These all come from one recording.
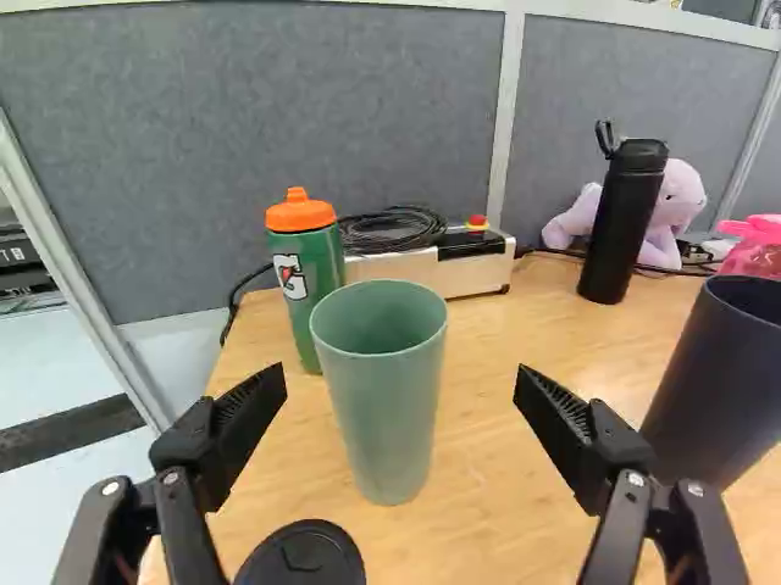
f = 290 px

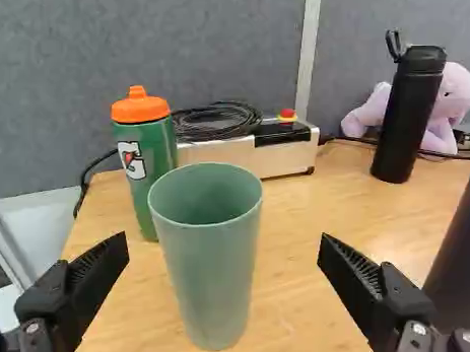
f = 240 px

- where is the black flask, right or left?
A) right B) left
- A)
